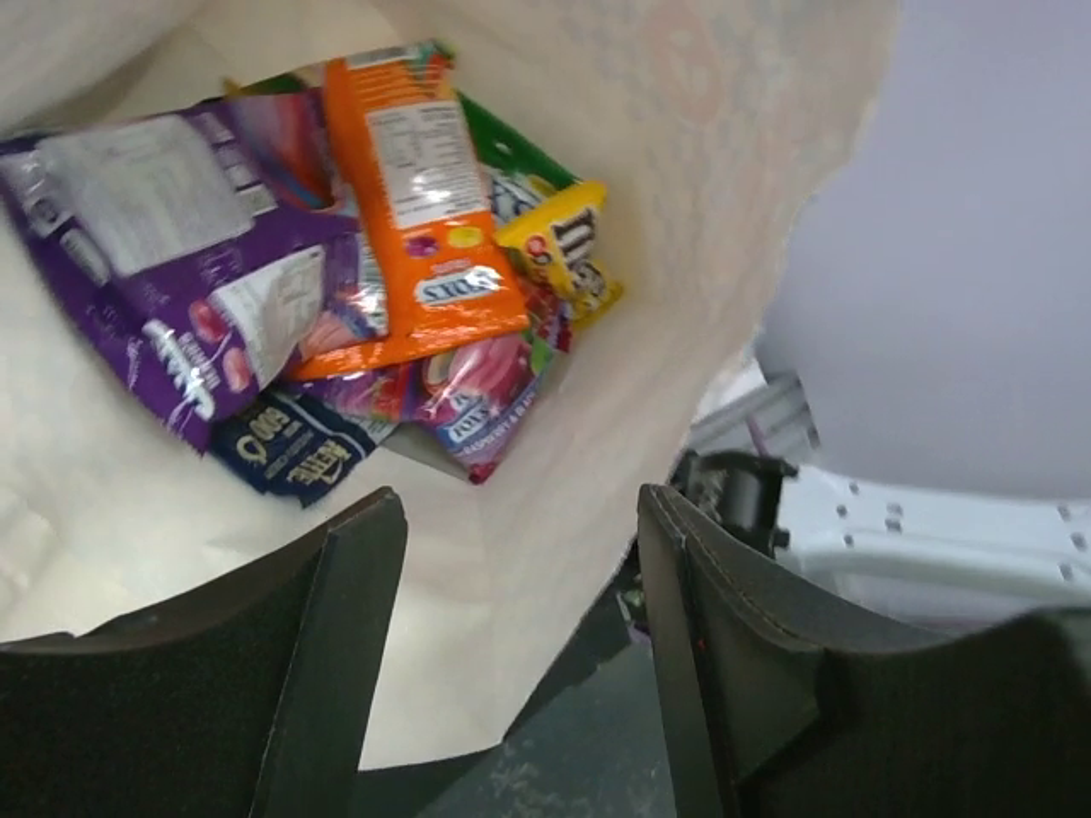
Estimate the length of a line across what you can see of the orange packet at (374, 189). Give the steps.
Actual size ≈ 15.8 cm
Opposite edges: (346, 59), (412, 358)
Apparent size = √((412 - 346)² + (358 - 59)²) = 306 px
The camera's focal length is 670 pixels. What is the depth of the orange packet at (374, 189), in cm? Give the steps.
Depth = focal length × actual size / apparent size = 670 × 15.8 / 306 = 34.6 cm
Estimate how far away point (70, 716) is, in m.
0.048
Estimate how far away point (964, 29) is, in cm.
53.1
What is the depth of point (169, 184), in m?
0.273
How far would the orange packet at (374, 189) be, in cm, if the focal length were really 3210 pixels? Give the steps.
Depth = focal length × actual size / apparent size = 3210 × 15.8 / 306 = 165.7 cm
